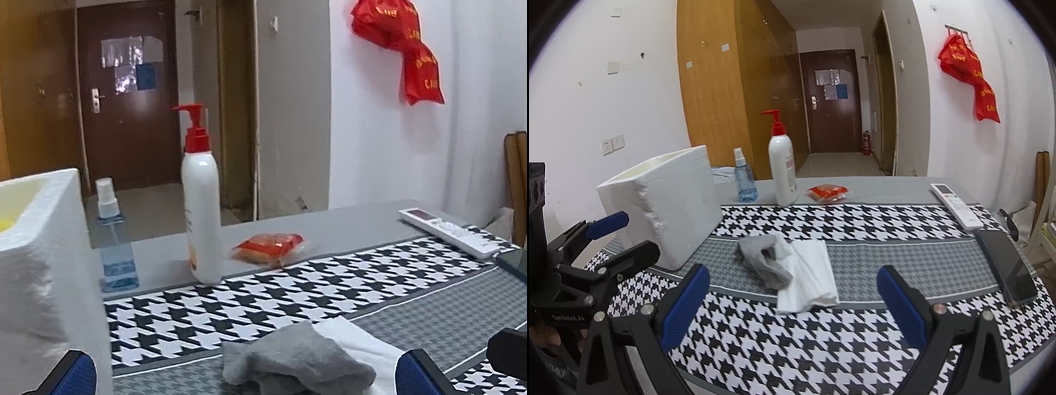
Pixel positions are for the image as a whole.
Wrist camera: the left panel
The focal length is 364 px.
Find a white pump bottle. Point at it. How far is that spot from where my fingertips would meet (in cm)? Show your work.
Where the fingertips would meet: pixel (244, 340), depth ≈ 13.1 cm
White pump bottle: pixel (200, 213), depth ≈ 37.9 cm
Forward = object depth - fingertip depth = 37.9 - 13.1 = 24.8 cm
Right of the fingertips ≈ -4.7 cm
Down from the fingertips ≈ -6.8 cm
Straight-line distance = √(forward² + right² + down²) = √(24.8² + (-4.7)² + (-6.8)²) = 26.1 cm
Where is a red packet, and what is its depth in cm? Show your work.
Location: (269, 245)
Edges: (233, 250), (296, 250)
Apparent size = 296 - 233 = 63 px
Physical size ≈ 8.2 cm
Distance = focal length · physical size / apparent size = 364 · 8.2 / 63 = 47.4 cm
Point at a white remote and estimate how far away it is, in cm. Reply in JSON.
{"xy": [447, 229], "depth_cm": 49.5}
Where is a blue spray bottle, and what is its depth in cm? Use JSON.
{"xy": [115, 242], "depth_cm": 39.1}
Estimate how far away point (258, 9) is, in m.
1.784
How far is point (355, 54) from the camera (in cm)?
129.7
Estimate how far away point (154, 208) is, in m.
3.090
